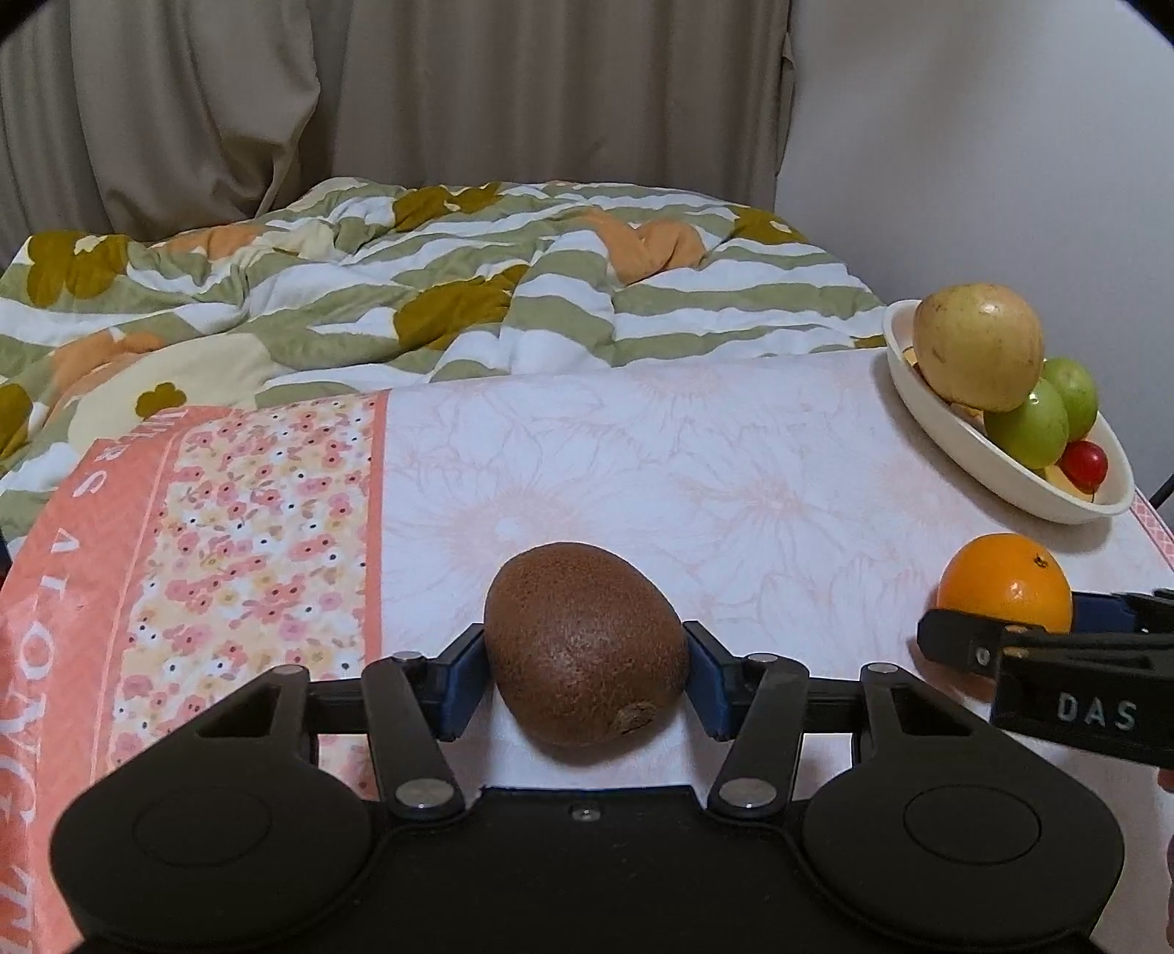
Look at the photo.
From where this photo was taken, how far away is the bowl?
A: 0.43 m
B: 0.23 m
B
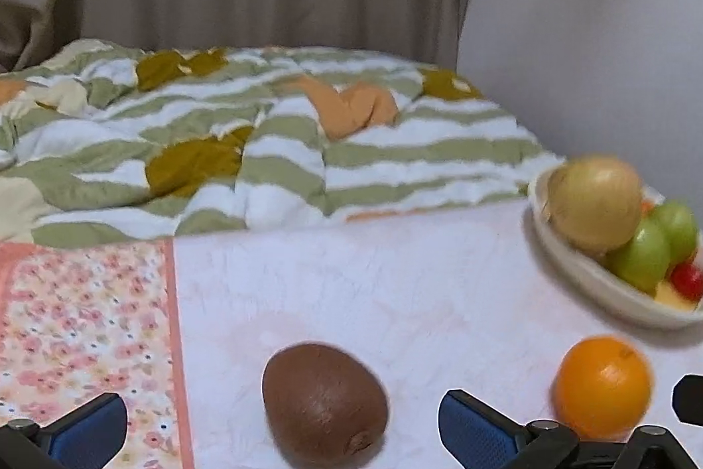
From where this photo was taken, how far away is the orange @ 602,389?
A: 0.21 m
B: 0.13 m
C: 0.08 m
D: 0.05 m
A
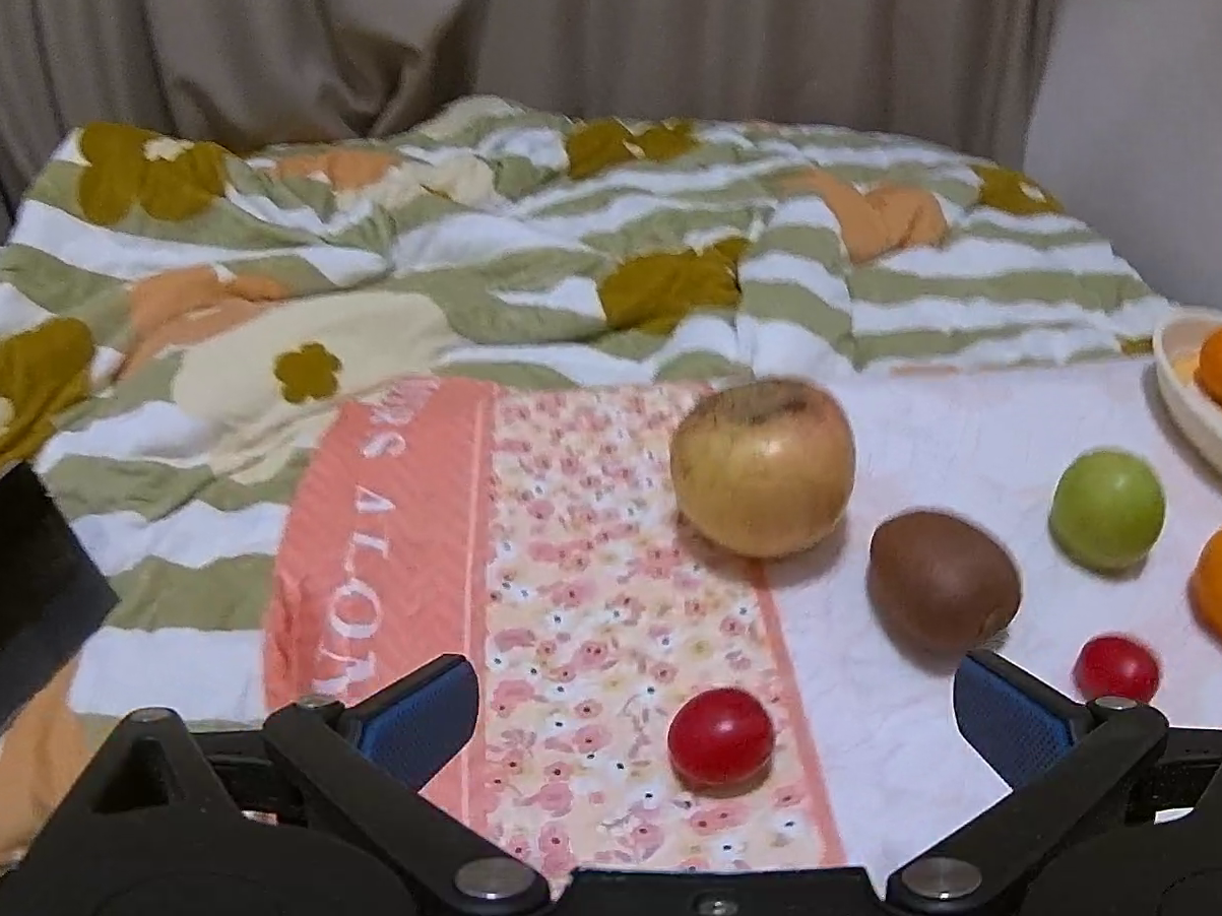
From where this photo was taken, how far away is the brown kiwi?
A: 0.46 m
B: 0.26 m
B
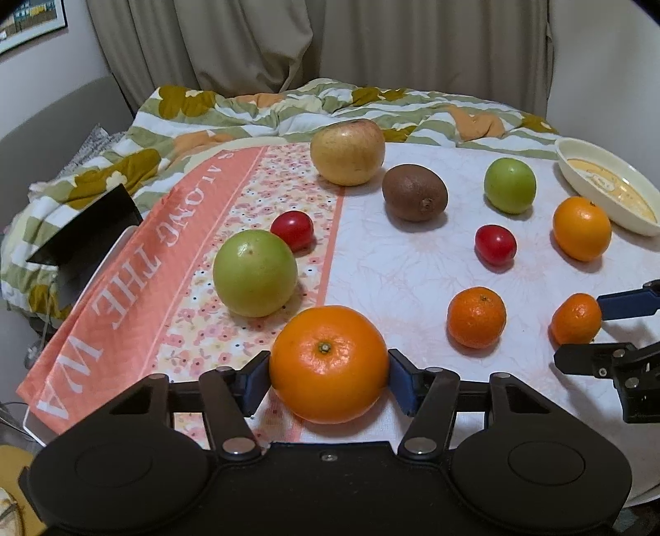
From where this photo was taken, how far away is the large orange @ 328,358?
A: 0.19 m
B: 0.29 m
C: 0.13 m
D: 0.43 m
C
